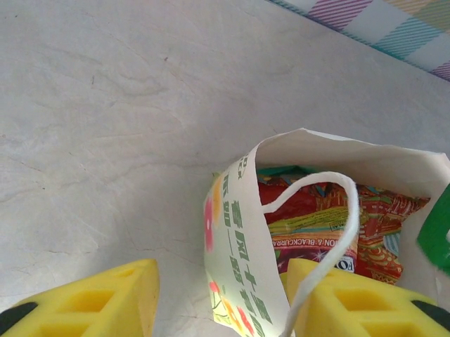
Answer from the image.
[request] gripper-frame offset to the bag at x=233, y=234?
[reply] 0.8 cm to the right; 4.9 cm down; 8.0 cm forward.
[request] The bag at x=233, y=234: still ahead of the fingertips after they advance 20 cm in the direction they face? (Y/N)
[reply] N.
